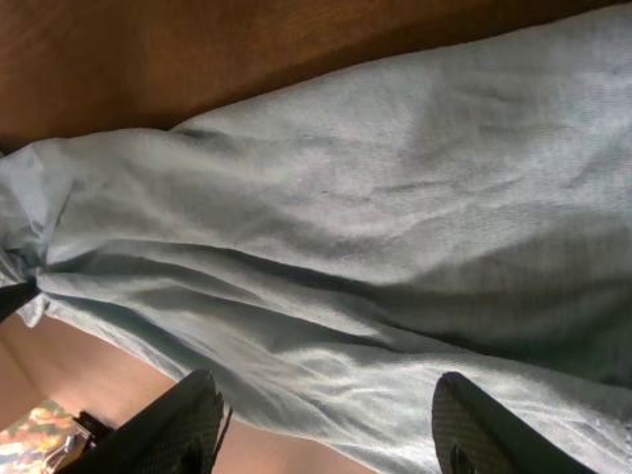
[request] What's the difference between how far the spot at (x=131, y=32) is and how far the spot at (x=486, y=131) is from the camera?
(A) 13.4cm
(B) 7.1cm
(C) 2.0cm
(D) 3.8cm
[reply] (B) 7.1cm
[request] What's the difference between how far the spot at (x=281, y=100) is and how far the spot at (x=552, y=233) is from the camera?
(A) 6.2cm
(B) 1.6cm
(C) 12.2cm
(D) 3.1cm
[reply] (D) 3.1cm
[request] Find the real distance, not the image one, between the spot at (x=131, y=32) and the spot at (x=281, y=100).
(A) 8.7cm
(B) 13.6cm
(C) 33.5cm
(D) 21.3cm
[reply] (A) 8.7cm
